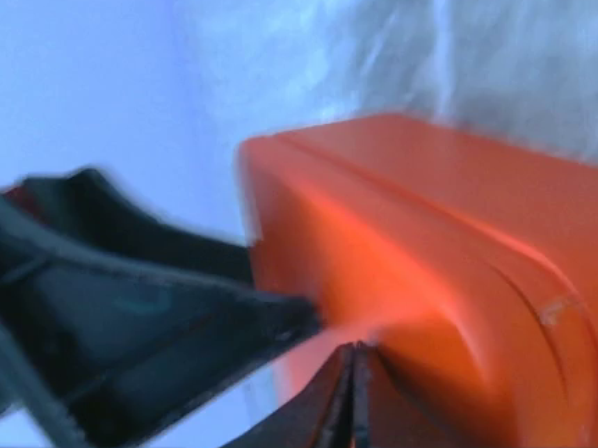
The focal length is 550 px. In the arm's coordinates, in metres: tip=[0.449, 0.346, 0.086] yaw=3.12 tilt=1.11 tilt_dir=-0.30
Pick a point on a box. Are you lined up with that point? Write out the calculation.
Box: at (548, 277)
Going straight down, the gripper lands at: (550, 288)
Error right in the picture ~ 0.044 m
Error up in the picture ~ 0.047 m
Picture right, in the arm's axes = (cos(yaw), sin(yaw)) = (cos(3.12), sin(3.12)) = (-1.000, 0.022)
Picture up, in the arm's axes = (-sin(yaw), cos(yaw)) = (-0.022, -1.000)
Move = error right * picture right + error up * picture up = 0.044 * (-1.000, 0.022) + 0.047 * (-0.022, -1.000) = (-0.045, -0.046) m
Goal = tip + move = (0.449, 0.346) + (-0.045, -0.046) = (0.404, 0.300) m
Length of the move = sqrt((-0.045)**2 + (-0.046)**2) = 0.064 m
Lined up (within 0.02 m)? 0.064 >= 0.02, so no
